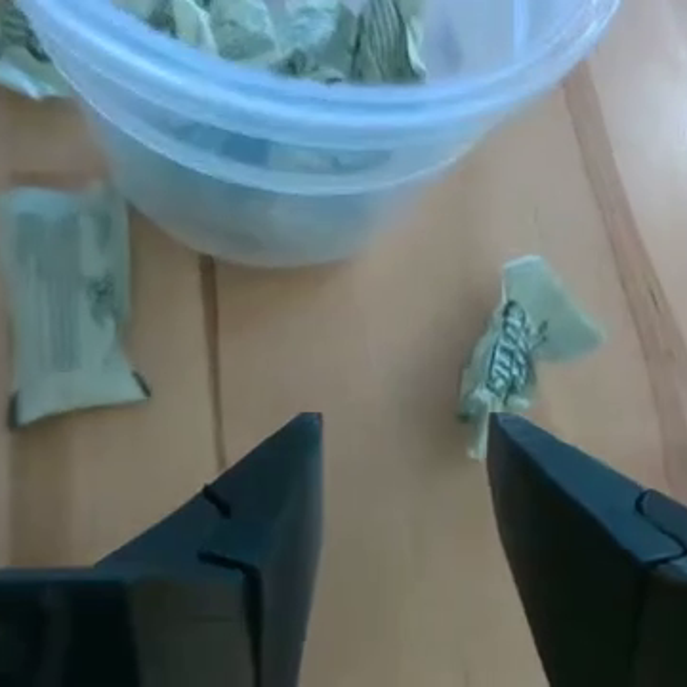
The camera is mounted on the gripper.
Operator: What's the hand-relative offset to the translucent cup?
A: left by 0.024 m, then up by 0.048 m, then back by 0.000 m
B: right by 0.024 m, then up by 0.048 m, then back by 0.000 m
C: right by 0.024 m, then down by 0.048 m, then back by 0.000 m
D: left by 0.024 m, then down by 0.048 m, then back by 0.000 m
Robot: A
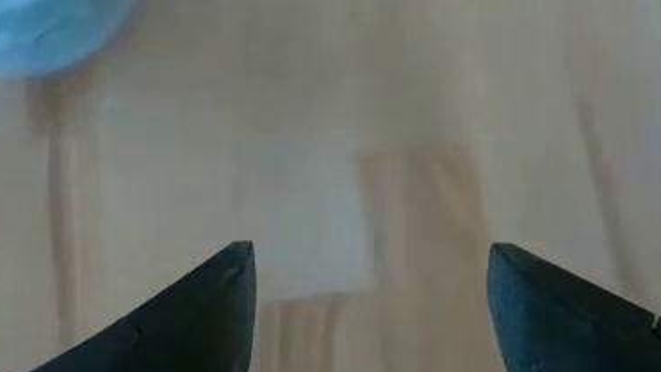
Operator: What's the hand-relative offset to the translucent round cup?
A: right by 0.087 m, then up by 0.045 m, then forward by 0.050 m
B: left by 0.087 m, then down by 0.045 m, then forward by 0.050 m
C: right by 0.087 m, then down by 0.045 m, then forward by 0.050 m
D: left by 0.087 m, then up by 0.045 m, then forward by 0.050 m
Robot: D
